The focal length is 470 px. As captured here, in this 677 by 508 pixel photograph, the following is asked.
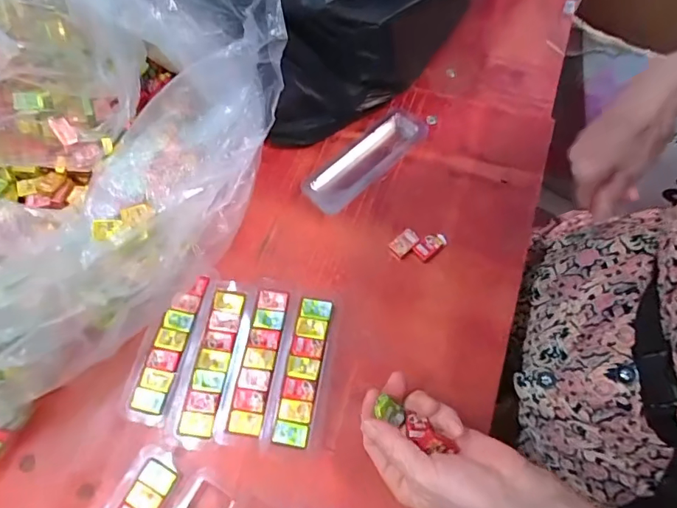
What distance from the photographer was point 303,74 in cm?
42.8

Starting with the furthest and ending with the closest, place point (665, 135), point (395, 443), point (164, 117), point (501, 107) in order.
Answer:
1. point (501, 107)
2. point (164, 117)
3. point (665, 135)
4. point (395, 443)

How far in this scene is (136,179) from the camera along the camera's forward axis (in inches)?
16.92

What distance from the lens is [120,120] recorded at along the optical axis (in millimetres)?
451

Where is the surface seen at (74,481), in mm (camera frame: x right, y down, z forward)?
(-209, 180, 375)

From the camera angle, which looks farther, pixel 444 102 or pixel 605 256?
pixel 444 102

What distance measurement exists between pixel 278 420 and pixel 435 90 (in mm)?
370

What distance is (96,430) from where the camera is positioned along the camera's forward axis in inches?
15.31

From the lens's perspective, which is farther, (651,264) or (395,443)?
(651,264)

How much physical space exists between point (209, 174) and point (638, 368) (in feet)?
1.214

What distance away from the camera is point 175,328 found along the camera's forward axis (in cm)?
41.0

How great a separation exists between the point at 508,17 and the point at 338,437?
50.7 centimetres

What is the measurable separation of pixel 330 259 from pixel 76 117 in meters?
0.279

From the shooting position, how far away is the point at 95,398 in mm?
398

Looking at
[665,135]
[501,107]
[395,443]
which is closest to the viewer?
[395,443]

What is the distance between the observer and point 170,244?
1.329 feet

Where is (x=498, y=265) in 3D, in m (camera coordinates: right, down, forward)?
(0.143, 0.010, 0.422)

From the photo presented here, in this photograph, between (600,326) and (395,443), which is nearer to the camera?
(395,443)

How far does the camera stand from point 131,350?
1.334ft

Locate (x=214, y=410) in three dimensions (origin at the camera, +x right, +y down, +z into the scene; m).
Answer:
(-0.100, 0.126, 0.382)

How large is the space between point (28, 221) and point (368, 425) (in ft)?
1.064

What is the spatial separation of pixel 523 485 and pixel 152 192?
1.221ft

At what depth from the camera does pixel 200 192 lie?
0.391 m
